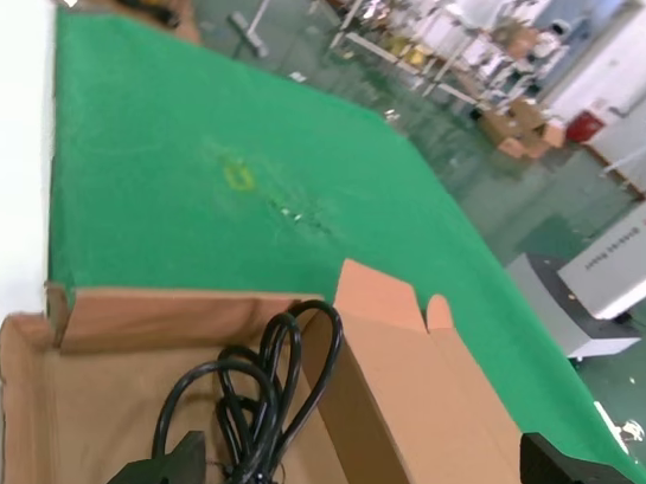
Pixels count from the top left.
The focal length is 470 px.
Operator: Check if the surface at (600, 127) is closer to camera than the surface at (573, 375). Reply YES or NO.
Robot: NO
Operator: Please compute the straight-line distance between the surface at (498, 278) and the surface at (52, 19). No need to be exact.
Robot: About 65 cm, straight-line.
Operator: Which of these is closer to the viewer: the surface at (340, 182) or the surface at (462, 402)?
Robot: The surface at (462, 402) is the nearer one.
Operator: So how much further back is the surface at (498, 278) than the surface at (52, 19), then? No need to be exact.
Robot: The gap is 12 cm.
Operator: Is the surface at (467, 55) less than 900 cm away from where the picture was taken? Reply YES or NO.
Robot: YES
